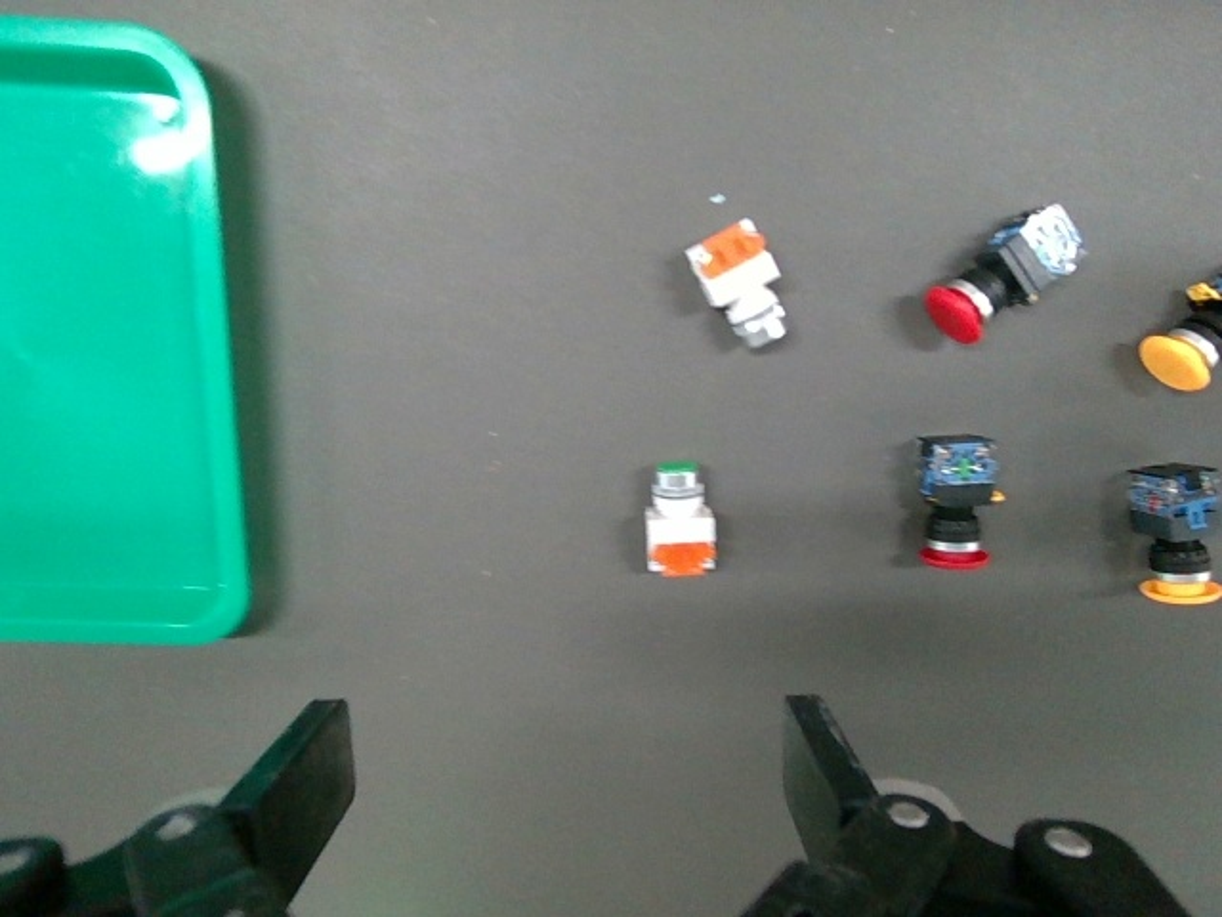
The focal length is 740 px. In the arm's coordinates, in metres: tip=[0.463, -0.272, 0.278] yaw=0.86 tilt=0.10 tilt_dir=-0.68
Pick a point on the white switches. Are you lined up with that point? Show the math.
White switches: at (678, 524)
Going straight down, the gripper lands at: (597, 483)
Error right in the picture ≈ 0.047 m
Error up in the picture ≈ -0.019 m
Picture right, in the arm's axes = (cos(yaw), sin(yaw)) = (cos(0.86), sin(0.86)) = (0.652, 0.758)
Picture up, in the arm's axes = (-sin(yaw), cos(yaw)) = (-0.758, 0.652)
Move = error right × picture right + error up × picture up = 0.047 × (0.652, 0.758) + (-0.019) × (-0.758, 0.652) = (0.045, 0.023) m
Target = tip + move = (0.463, -0.272) + (0.045, 0.023) = (0.508, -0.249) m
Length of the move = √(0.045² + 0.023²) = 0.051 m
Lined up (within 0.02 m)? 0.051 ≥ 0.02, so no
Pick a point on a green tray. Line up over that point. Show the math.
Green tray: at (220, 476)
Going straight down, the gripper lands at: (597, 483)
Error right in the picture ≈ -0.208 m
Error up in the picture ≈ 0.015 m
Picture right, in the arm's axes = (cos(yaw), sin(yaw)) = (cos(0.86), sin(0.86)) = (0.652, 0.758)
Picture up, in the arm's axes = (-sin(yaw), cos(yaw)) = (-0.758, 0.652)
Move = error right × picture right + error up × picture up = -0.208 × (0.652, 0.758) + 0.015 × (-0.758, 0.652) = (-0.147, -0.148) m
Target = tip + move = (0.463, -0.272) + (-0.147, -0.148) = (0.316, -0.420) m
Length of the move = √((-0.147)² + (-0.148)²) = 0.209 m
Lined up before the move (within 0.02 m)? 0.209 ≥ 0.02, so no
